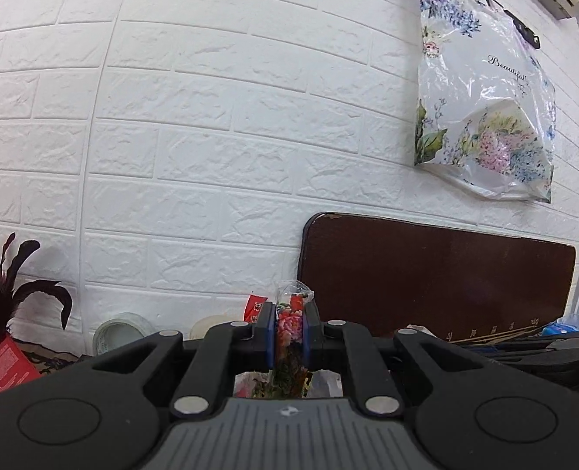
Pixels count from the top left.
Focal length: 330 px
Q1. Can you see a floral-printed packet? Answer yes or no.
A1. yes

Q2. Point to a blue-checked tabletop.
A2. no blue-checked tabletop visible

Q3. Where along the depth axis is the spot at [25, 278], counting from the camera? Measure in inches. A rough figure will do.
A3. 14

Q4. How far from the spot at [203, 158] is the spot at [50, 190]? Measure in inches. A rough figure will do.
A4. 9

